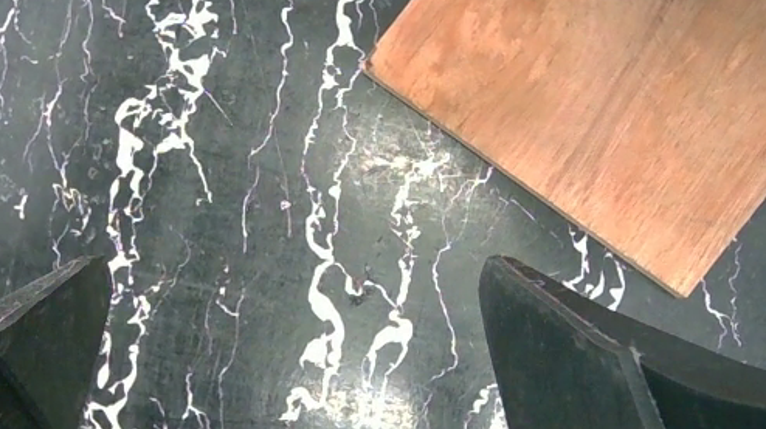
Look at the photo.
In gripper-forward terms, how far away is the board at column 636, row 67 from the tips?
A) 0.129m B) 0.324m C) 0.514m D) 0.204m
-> D) 0.204m
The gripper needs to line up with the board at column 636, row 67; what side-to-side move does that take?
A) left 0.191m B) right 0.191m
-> B) right 0.191m
